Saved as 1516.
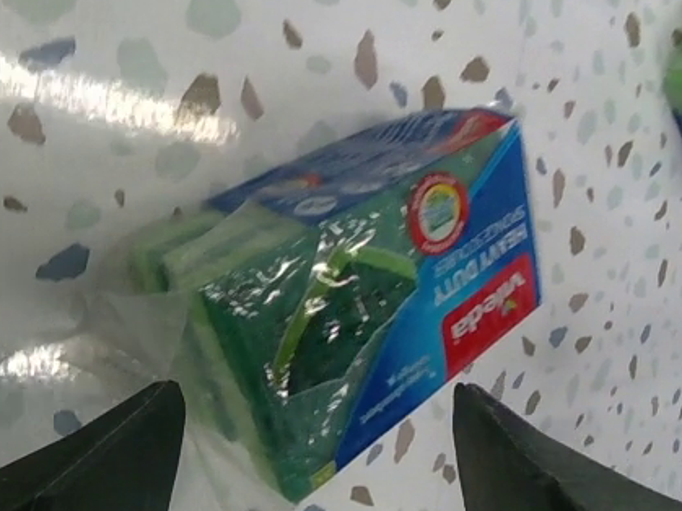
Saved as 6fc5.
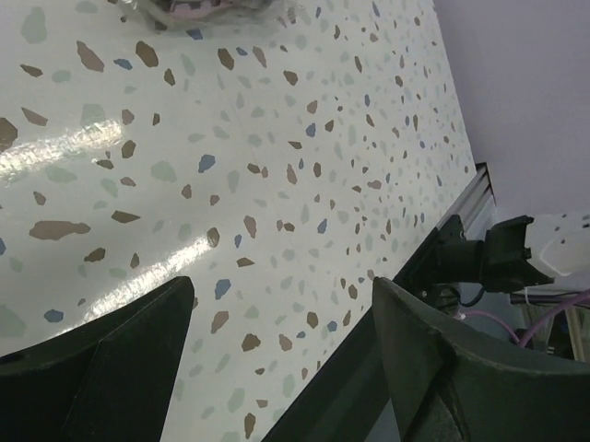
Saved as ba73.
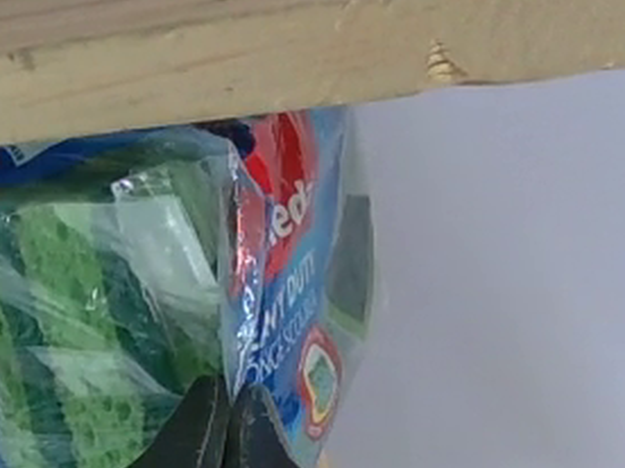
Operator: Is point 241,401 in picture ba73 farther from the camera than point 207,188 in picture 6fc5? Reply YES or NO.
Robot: NO
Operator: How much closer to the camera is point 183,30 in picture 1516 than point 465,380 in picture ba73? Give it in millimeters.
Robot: 319 mm
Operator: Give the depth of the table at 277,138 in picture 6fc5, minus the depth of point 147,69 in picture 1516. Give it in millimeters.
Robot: 152 mm
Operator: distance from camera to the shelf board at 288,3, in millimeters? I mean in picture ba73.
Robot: roughly 114 mm
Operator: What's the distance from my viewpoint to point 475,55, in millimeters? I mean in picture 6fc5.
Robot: roughly 645 mm
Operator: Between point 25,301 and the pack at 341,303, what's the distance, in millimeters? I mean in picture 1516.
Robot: roughly 90 mm
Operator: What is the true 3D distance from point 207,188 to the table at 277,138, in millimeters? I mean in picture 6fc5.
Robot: roughly 93 mm
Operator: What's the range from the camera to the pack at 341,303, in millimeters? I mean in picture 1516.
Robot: roughly 171 mm
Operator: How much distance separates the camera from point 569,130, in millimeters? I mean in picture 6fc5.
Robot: roughly 619 mm
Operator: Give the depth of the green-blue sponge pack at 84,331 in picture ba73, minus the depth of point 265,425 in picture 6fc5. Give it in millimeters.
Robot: -179 mm
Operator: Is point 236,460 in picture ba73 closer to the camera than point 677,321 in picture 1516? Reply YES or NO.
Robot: YES
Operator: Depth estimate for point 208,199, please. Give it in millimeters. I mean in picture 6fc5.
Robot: roughly 290 mm
